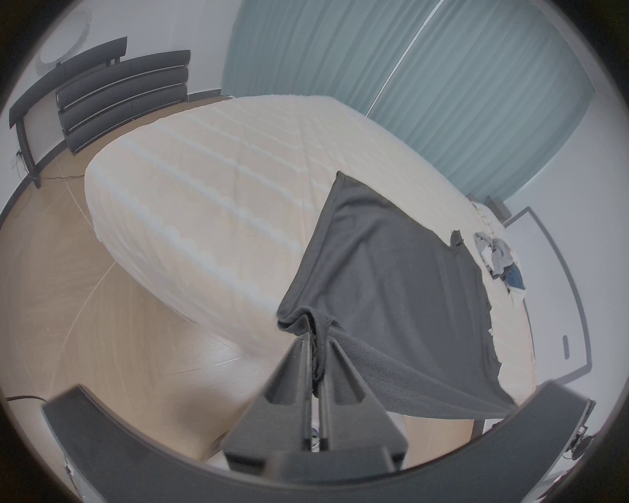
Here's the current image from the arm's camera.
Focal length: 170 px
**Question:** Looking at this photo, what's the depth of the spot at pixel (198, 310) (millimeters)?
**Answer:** approx. 217 mm

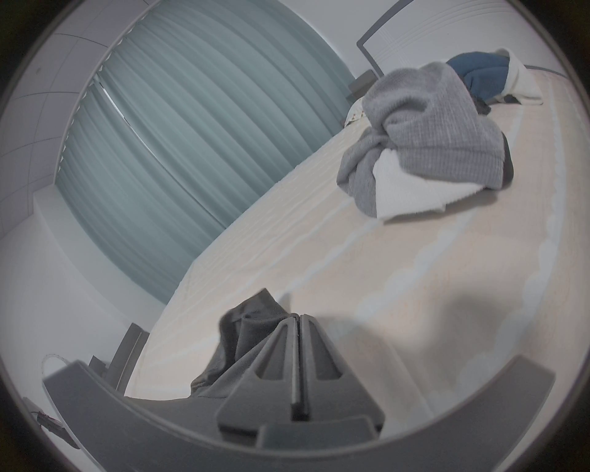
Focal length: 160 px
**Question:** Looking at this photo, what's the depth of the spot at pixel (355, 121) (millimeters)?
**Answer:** approx. 778 mm

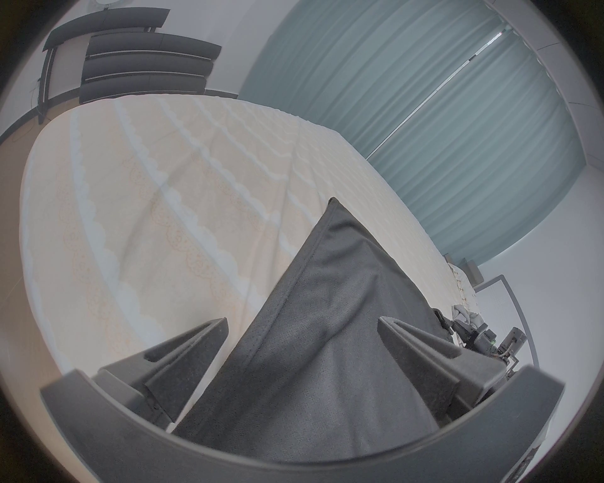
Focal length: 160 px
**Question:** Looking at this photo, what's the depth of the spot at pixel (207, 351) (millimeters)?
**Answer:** approx. 68 mm

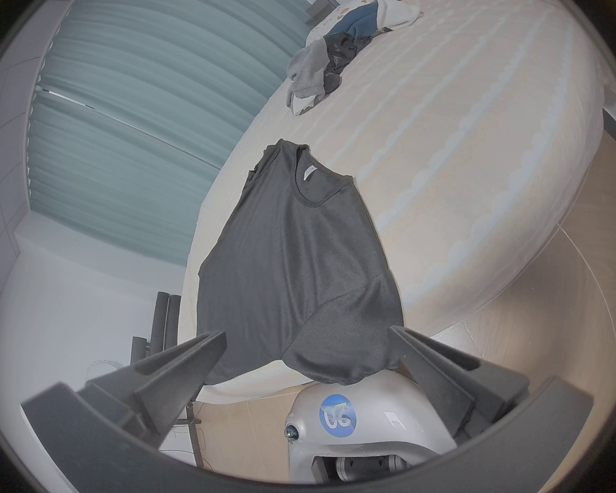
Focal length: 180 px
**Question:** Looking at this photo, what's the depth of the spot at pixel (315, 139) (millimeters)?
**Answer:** approx. 334 mm

